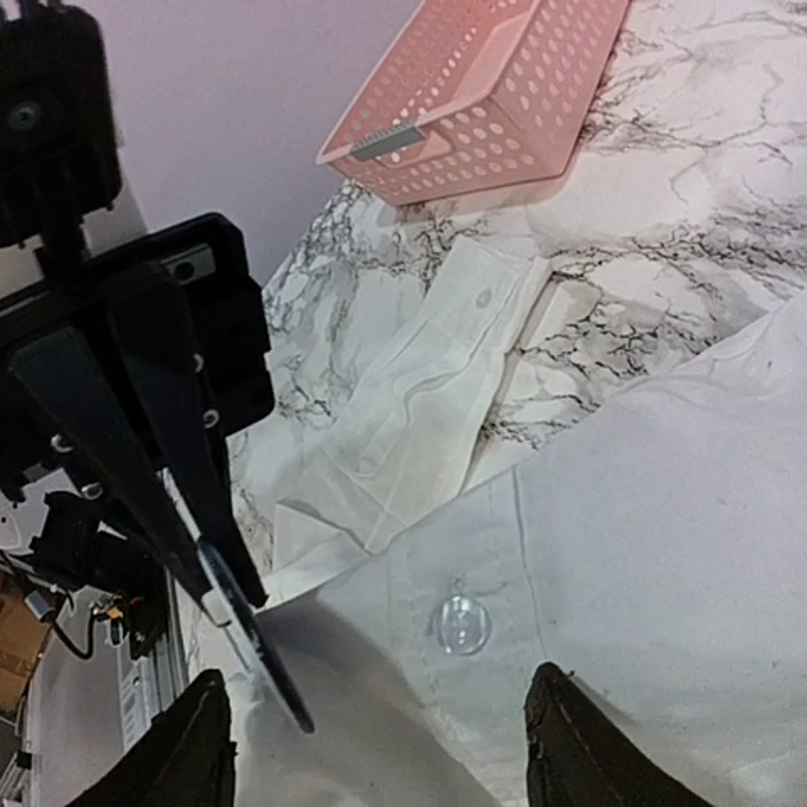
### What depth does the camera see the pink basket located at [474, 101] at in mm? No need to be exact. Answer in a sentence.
Along the camera's viewing axis, the pink basket located at [474, 101] is 288 millimeters out.

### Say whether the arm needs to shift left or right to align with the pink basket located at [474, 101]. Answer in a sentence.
Compared with the jaws, the pink basket located at [474, 101] is off to the right.

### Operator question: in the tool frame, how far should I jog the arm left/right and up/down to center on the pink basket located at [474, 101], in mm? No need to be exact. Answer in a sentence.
To line the gripper up with the pink basket located at [474, 101] in its own frame, it should move 58 millimeters right and 119 millimeters up.

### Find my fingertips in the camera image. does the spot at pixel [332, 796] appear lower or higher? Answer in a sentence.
The spot at pixel [332, 796] is lower in the camera image.

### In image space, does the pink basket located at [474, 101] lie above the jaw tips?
Yes.

